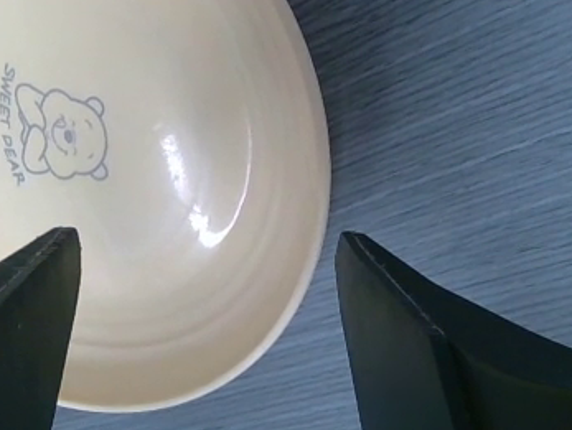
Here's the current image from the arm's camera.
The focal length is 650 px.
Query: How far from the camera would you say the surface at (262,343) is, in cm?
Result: About 19.5 centimeters
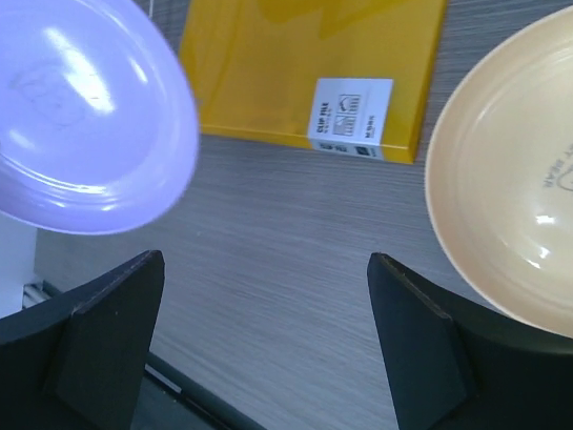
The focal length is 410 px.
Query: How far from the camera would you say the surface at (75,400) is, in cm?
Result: About 8.3 centimeters
